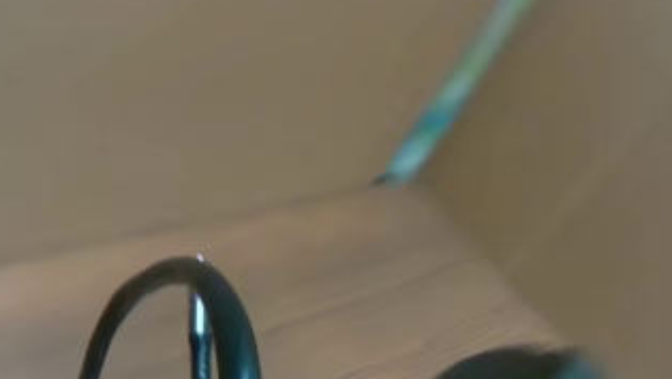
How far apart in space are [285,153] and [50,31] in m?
0.379

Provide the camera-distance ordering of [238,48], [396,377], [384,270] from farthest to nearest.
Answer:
[384,270], [396,377], [238,48]

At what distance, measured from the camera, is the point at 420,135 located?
1072 millimetres

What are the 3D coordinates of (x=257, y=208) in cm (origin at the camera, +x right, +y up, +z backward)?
(-10.4, -2.6, -90.7)

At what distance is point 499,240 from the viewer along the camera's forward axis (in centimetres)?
104.3

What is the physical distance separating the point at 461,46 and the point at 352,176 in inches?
9.00

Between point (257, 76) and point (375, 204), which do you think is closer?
point (257, 76)

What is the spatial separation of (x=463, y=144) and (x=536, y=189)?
5.13 inches

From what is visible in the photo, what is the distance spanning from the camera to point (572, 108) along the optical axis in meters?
0.951

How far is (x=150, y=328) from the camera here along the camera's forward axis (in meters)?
0.685

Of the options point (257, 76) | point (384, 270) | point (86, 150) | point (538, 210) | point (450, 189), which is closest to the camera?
point (86, 150)

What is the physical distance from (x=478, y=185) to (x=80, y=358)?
0.644 metres

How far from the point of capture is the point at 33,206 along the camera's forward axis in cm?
64.8

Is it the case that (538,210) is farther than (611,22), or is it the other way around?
(538,210)

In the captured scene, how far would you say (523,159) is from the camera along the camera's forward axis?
100.4cm

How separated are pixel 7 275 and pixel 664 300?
0.768 metres

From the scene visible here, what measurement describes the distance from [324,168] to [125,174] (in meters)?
0.319

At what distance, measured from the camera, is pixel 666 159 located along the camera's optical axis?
0.882 meters

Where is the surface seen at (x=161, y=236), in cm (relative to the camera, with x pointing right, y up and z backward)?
(-20.4, -5.5, -79.2)

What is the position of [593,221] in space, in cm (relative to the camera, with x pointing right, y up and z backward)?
(33.1, -4.4, -94.9)

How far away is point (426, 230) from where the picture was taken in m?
1.044

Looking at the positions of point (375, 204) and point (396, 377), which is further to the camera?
point (375, 204)

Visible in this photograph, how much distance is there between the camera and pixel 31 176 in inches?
24.49
